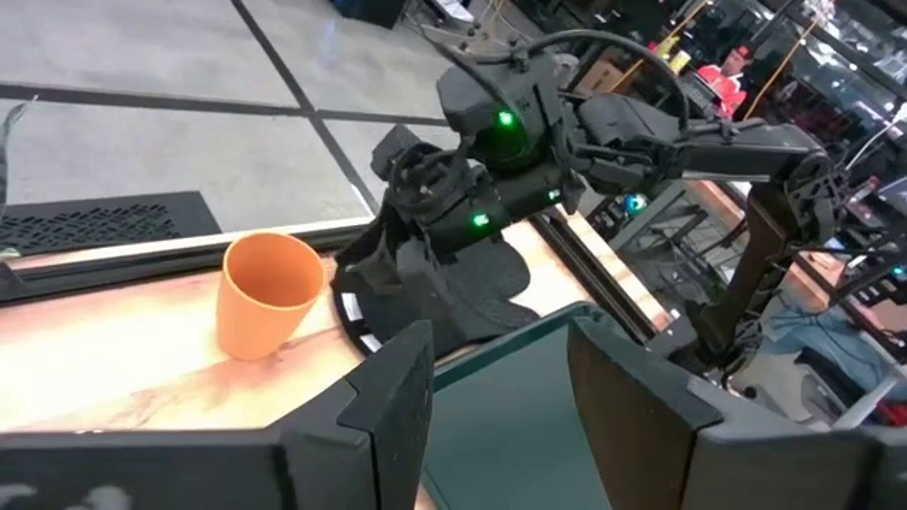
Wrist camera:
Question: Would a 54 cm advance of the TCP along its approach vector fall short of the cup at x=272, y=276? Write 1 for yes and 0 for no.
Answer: 0

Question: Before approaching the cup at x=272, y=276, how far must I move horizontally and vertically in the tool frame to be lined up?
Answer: 17.7 cm to the left, 9.9 cm down.

